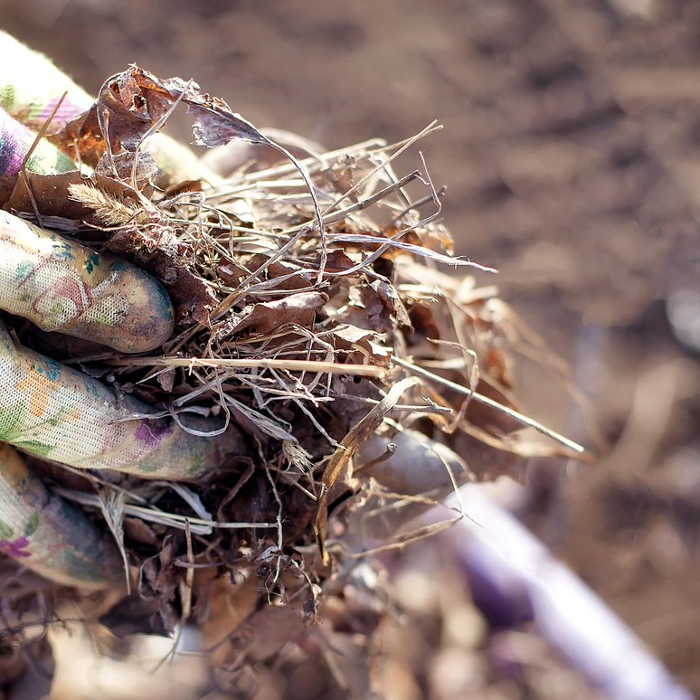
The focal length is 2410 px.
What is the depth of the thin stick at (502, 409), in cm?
72.3
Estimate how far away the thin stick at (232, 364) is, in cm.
68.9
